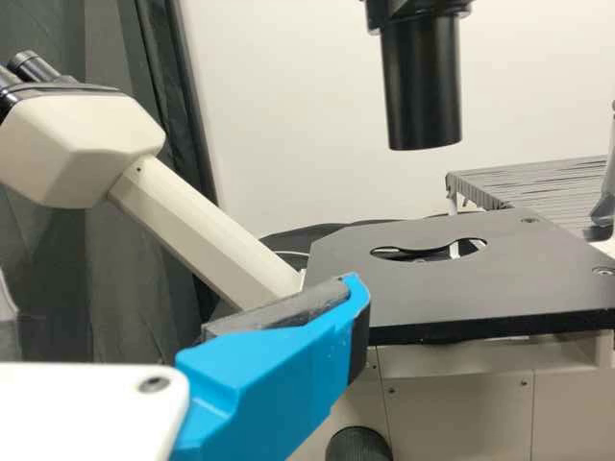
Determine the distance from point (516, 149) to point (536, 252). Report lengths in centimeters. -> ~76.4cm
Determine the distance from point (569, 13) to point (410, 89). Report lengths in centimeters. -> ~84.8cm
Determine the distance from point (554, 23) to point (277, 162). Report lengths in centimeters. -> ~66.2cm
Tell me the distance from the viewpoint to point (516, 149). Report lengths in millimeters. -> ~952mm
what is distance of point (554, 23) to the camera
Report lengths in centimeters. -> ~87.1cm
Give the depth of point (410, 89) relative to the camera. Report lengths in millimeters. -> ~256mm
